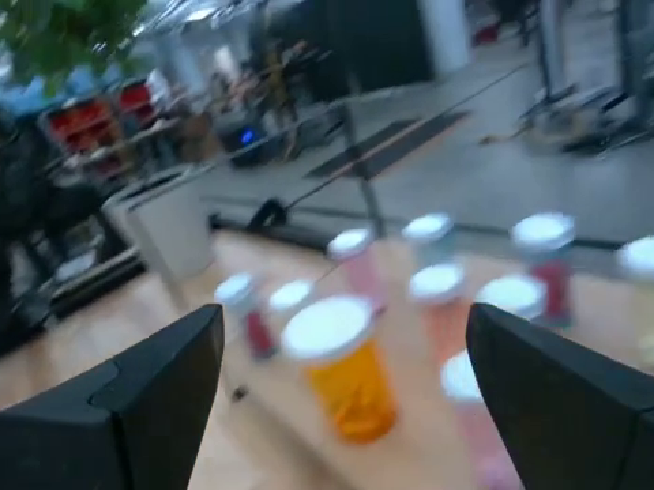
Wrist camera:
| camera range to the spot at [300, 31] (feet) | 16.0 |
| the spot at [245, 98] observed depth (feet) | 16.5 |
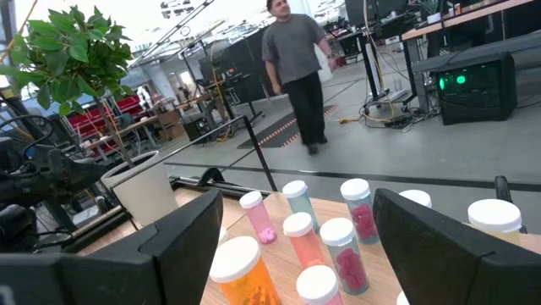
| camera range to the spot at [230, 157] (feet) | 12.8 |
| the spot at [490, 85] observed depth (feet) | 7.0 |
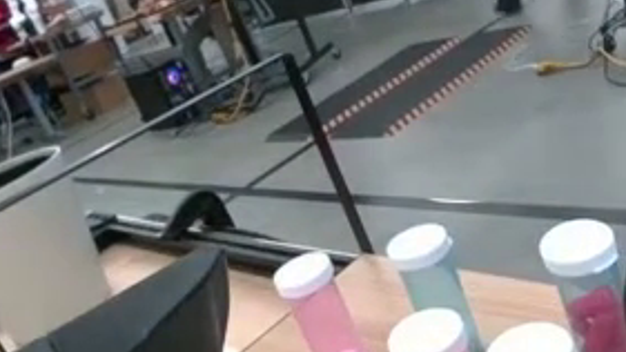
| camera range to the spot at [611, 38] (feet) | 11.1 |
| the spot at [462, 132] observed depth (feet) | 10.2 |
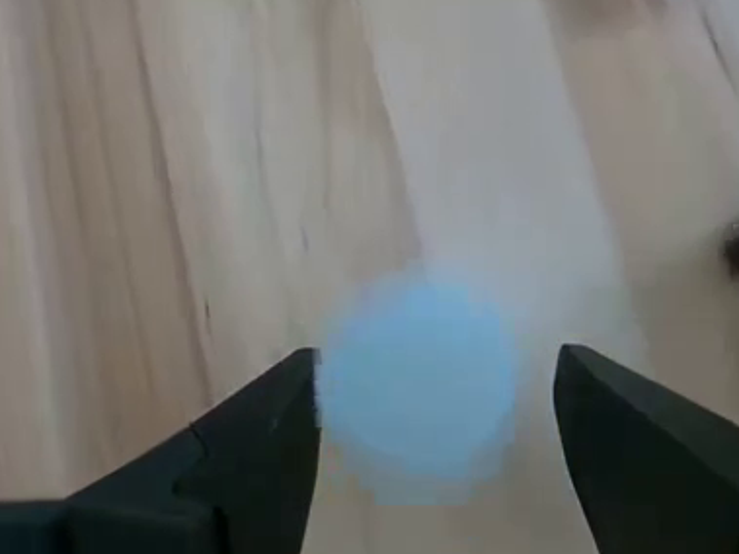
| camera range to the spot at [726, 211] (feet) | 0.5 |
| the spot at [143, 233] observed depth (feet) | 0.5 |
